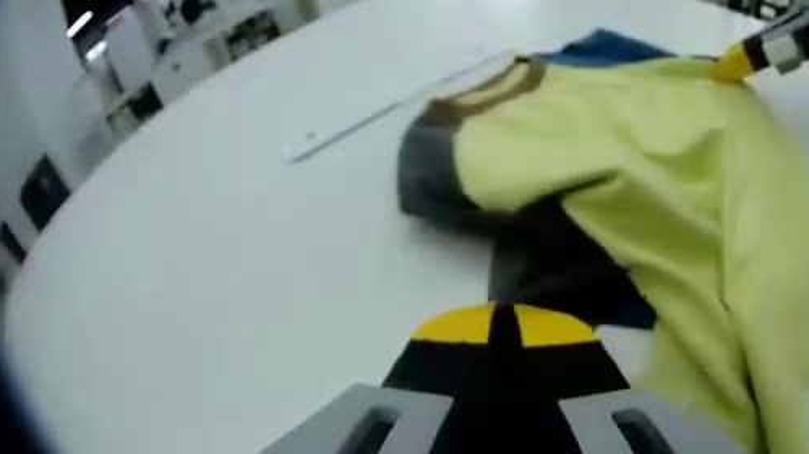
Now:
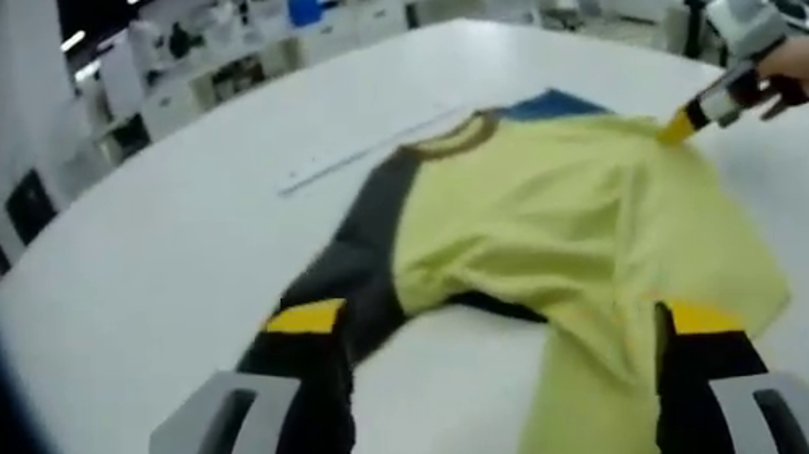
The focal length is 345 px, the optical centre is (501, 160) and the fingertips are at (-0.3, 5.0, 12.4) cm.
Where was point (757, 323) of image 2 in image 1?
out of view
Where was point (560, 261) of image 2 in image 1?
[647, 226]
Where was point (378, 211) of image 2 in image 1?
[424, 175]
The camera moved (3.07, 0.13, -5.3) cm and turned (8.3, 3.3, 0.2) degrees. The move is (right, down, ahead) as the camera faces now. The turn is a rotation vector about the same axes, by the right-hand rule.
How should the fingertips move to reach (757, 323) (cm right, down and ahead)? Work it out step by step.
Match in image 1: out of view, so can't triangulate
Depth by eye ≈ 16.3 cm
Right of the camera ≈ 17.2 cm
Down from the camera ≈ 10.9 cm
From the fingertips = (right, down, depth) - fingertips = (17.2, 10.9, 16.3) - (-0.3, 5.0, 12.4) = (17.5, 5.9, 3.9) cm
Between the fingers? no
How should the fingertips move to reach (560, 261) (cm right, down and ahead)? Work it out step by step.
Match in image 1: (647, 226)
Lens distortion: too large to triangulate
Depth by eye ≈ 21.2 cm
Right of the camera ≈ 3.8 cm
Down from the camera ≈ 6.5 cm
From the fingertips = (right, down, depth) - fingertips = (3.8, 6.5, 21.2) - (-0.3, 5.0, 12.4) = (4.1, 1.5, 8.8) cm
Between the fingers? no
